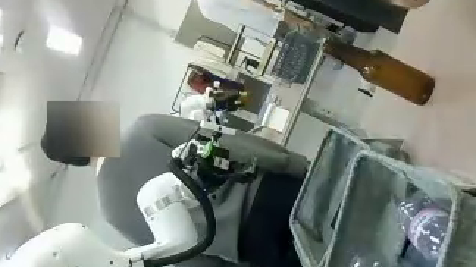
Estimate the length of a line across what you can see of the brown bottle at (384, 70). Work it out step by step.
Actual size ≈ 19.2 cm
Opposite edges: (326, 41), (431, 94)
Size in pixels = √((431 − 326)² + (94 − 41)²) = 118 px
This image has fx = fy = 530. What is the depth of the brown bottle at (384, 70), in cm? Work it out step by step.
Distance from the camera = focal length × actual size / size in pixels = 530 × 19.2 / 118 = 86.2 cm
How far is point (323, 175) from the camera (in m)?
1.056
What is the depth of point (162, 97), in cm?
566.4
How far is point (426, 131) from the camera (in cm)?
80.6
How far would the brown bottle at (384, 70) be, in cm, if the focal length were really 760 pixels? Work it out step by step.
Distance from the camera = focal length × actual size / size in pixels = 760 × 19.2 / 118 = 123.7 cm
